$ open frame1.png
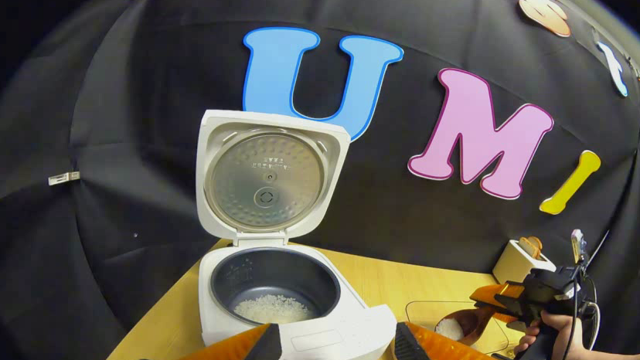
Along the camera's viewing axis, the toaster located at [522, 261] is 55.1 centimetres out.
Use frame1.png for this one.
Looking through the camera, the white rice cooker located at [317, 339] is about 20.2 centimetres away.
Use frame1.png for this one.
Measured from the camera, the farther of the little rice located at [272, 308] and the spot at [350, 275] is the spot at [350, 275].
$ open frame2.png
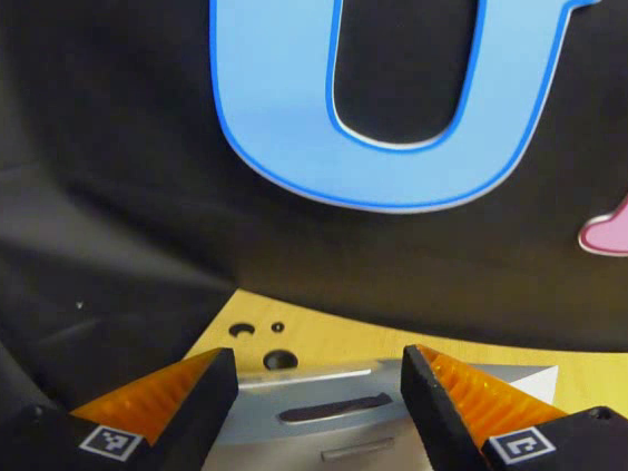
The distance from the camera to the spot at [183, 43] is 27.2 centimetres.
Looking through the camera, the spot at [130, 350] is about 65.8 centimetres away.
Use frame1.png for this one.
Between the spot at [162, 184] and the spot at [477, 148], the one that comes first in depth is the spot at [477, 148].
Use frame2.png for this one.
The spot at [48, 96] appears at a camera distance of 34.5 centimetres.
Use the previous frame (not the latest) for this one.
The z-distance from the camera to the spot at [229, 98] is 51.6 centimetres.
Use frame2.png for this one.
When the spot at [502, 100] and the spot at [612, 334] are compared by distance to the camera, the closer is the spot at [502, 100].
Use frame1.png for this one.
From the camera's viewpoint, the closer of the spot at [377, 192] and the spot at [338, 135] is the spot at [338, 135].
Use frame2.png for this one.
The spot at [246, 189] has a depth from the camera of 39.2 centimetres.
